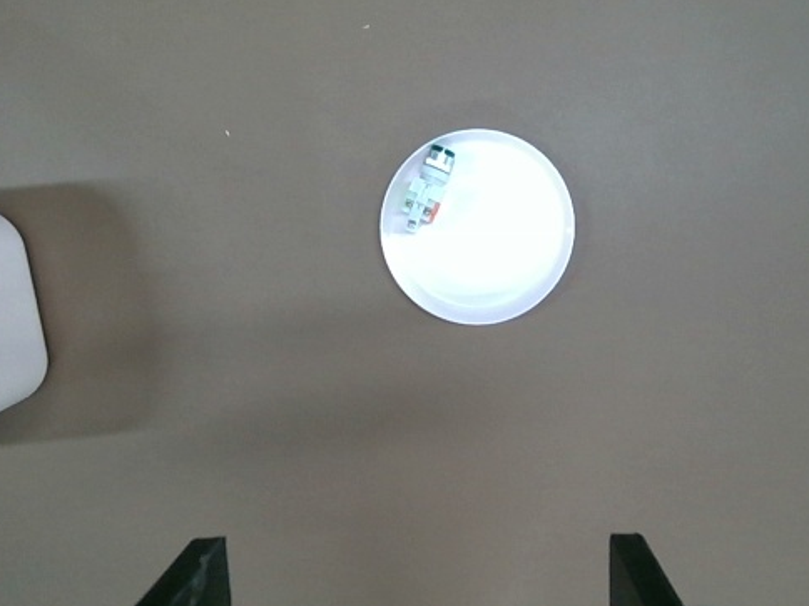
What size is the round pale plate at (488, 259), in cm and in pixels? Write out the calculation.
Real span ≈ 18.5 cm
Edge pixels: (380, 227), (574, 227)
Span in pixels = 574 - 380 = 194 px
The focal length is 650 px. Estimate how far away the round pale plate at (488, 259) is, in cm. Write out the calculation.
Distance = focal length * real span / span in pixels = 650 * 18.5 / 194 = 62.0 cm
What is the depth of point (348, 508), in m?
0.672
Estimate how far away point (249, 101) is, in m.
0.616
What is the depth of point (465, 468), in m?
0.664
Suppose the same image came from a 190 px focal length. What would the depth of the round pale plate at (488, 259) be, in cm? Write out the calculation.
Distance = focal length * real span / span in pixels = 190 * 18.5 / 194 = 18.1 cm
